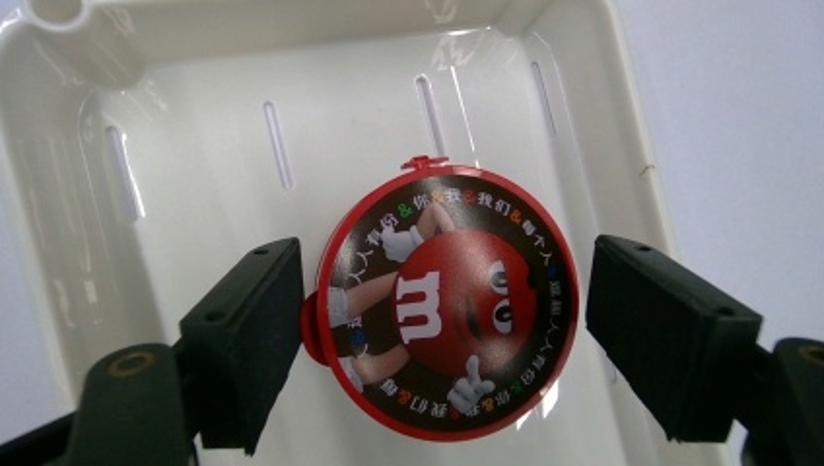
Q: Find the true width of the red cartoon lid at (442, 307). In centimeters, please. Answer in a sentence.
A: The width of the red cartoon lid at (442, 307) is 5.3 cm.
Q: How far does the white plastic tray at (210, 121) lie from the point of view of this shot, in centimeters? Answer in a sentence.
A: The distance from the camera to the white plastic tray at (210, 121) comes out to 16.0 cm.
